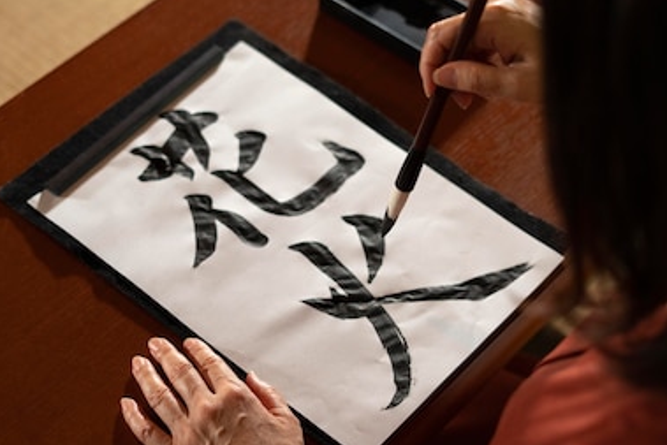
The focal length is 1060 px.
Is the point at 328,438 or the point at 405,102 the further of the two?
the point at 405,102

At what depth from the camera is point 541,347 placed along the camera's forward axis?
4.49 feet

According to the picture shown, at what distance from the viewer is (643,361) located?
1.85 ft

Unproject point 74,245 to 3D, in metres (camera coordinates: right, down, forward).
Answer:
(-0.21, 0.02, 0.86)

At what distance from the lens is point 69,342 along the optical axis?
2.66 feet

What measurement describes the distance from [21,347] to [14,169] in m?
0.17

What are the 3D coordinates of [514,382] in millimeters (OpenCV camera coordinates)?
(165, 146, 967)

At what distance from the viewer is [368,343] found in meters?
0.83

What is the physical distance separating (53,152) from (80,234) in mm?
86

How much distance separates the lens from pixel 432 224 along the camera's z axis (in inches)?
35.4

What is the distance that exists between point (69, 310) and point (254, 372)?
15 cm

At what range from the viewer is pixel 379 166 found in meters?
0.93

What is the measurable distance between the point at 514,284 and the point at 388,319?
113 millimetres

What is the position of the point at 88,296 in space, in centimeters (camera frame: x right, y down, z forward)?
(-19, 6, 84)

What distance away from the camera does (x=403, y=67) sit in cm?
99

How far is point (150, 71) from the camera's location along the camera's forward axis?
0.96 m

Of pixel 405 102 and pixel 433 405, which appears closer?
pixel 433 405

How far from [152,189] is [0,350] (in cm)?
19

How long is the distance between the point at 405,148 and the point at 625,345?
0.39m

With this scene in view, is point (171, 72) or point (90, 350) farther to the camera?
point (171, 72)

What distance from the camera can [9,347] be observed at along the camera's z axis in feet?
2.64
